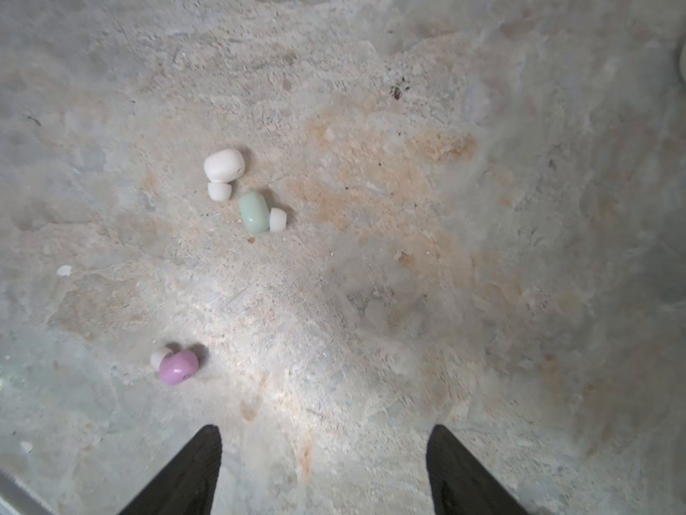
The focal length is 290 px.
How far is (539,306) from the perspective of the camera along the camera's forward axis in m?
0.166

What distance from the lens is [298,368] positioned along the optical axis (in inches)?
6.50

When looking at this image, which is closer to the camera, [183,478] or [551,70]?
[183,478]

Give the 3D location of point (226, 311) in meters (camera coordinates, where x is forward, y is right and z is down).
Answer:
(0.165, -0.070, 0.030)

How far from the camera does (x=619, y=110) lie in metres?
0.166

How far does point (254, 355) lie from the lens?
16.5 cm

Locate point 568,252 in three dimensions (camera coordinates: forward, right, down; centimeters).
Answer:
(16.6, 12.0, -0.2)

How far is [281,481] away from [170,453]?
0.071 m

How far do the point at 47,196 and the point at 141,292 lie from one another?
80mm

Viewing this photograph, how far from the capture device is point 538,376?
166 millimetres

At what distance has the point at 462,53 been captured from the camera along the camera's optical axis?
0.164 metres

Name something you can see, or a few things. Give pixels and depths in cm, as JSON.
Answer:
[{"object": "lilac earbud", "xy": [177, 366], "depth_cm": 15.1}, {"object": "mint earbud", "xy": [254, 213], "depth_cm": 15.0}, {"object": "white earbud", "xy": [224, 166], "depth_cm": 15.1}]

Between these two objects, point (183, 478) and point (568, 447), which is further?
point (568, 447)

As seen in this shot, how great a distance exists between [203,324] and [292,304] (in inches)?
2.17

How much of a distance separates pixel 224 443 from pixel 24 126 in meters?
0.217

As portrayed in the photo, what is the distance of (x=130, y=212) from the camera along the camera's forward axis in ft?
0.538

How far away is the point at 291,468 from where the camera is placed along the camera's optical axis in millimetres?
165
